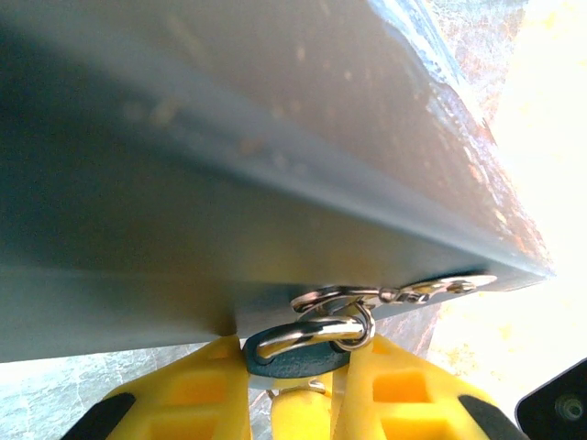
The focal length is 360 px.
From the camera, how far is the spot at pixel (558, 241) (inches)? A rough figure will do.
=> 21in
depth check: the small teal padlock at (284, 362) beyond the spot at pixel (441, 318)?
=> nope
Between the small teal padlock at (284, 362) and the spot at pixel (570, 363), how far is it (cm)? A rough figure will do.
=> 61cm
